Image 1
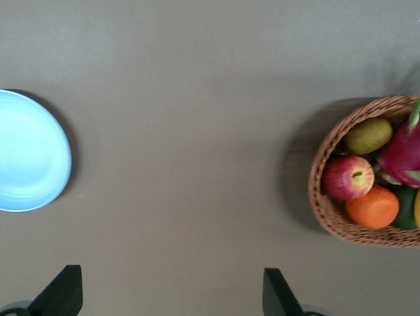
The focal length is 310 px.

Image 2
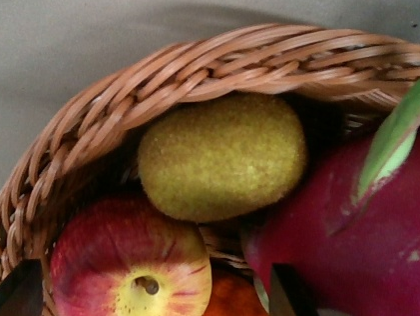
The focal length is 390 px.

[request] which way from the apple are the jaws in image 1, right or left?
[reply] left
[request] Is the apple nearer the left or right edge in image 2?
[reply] left
